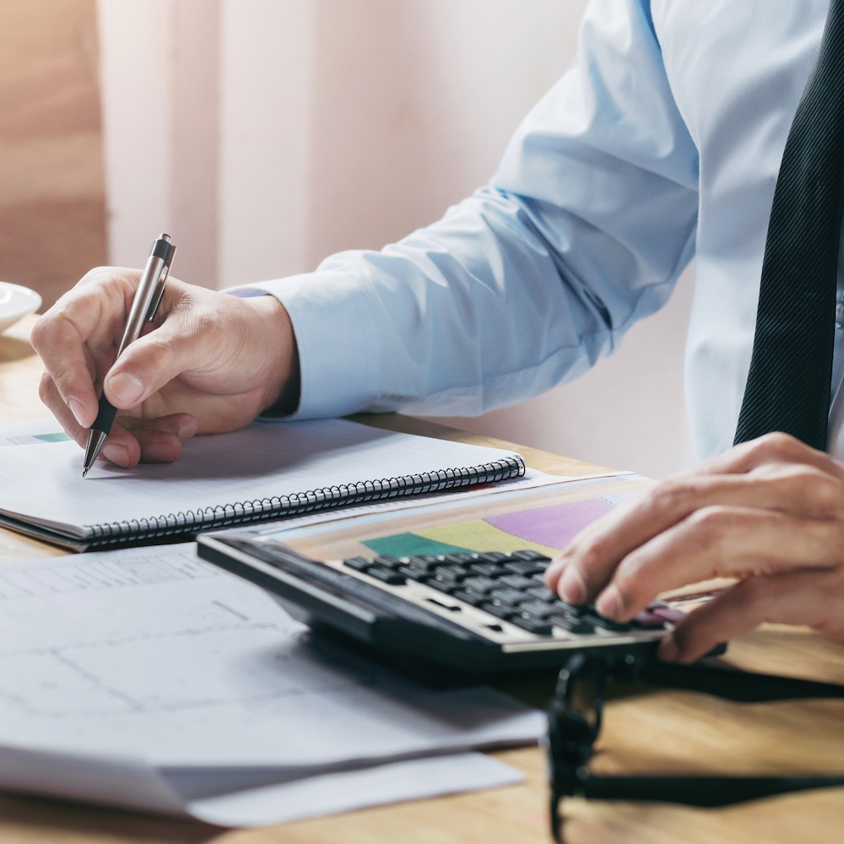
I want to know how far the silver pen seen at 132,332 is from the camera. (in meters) 0.812 m
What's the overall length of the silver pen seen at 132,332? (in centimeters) 13.1 cm
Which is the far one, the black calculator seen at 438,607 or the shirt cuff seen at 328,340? The shirt cuff
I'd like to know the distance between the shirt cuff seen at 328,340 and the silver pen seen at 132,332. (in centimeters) 12.3 cm
